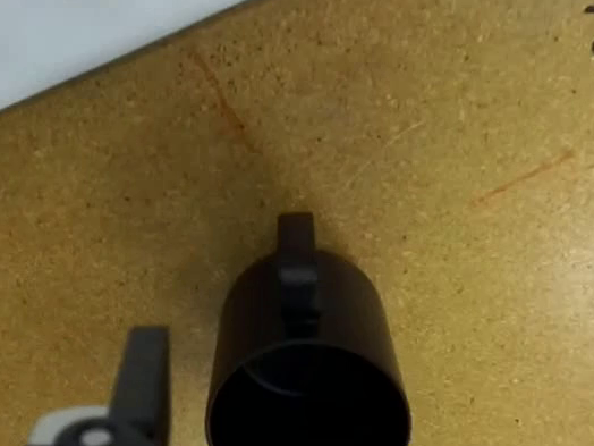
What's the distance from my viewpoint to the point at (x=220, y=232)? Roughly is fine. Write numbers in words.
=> Forty centimetres
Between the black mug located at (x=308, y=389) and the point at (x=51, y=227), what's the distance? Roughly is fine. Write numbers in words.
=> Fifteen centimetres
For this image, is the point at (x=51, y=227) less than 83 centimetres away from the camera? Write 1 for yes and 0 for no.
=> 1
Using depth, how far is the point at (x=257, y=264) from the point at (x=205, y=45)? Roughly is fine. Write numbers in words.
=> Ten centimetres
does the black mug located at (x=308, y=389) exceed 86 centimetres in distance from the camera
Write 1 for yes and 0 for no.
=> 0
